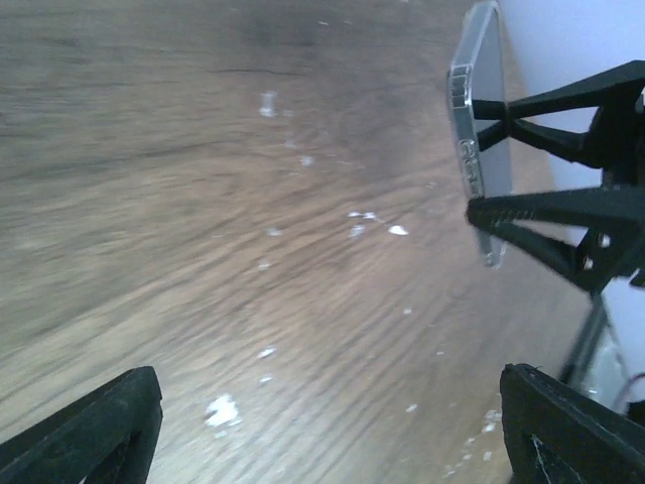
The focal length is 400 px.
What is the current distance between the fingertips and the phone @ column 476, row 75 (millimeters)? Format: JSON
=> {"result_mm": 149}
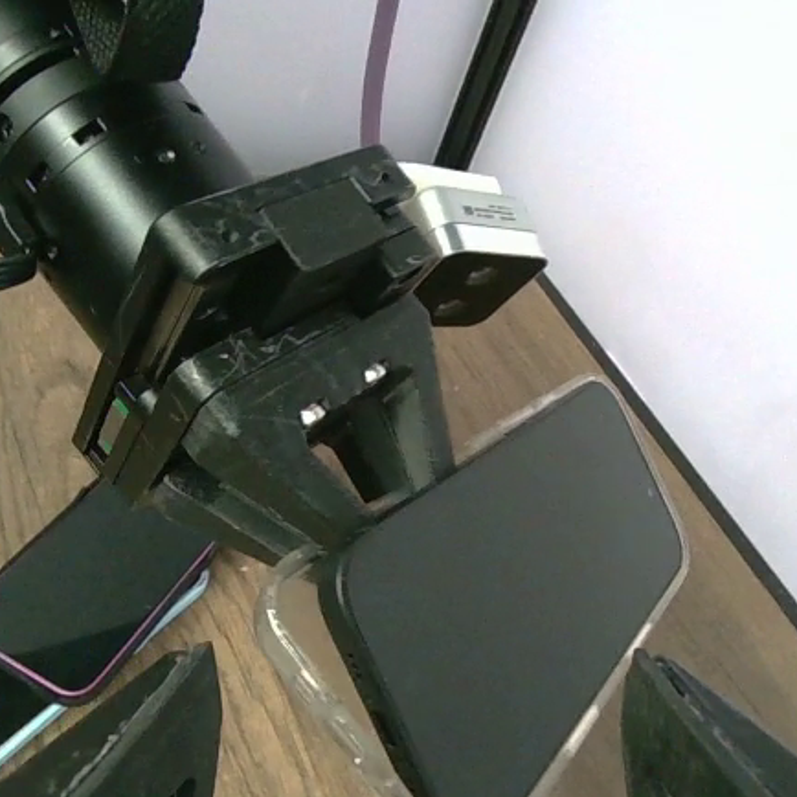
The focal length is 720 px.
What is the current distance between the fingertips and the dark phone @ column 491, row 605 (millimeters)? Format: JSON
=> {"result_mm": 69}
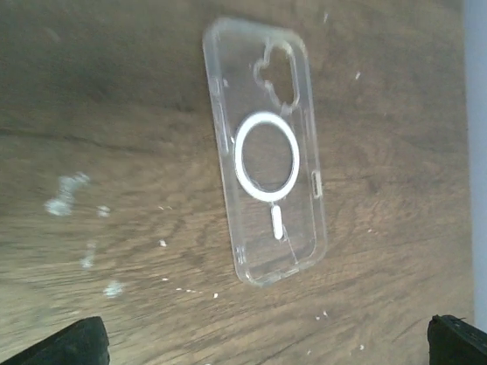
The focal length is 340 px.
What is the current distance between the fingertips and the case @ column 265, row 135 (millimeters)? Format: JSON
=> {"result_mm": 149}
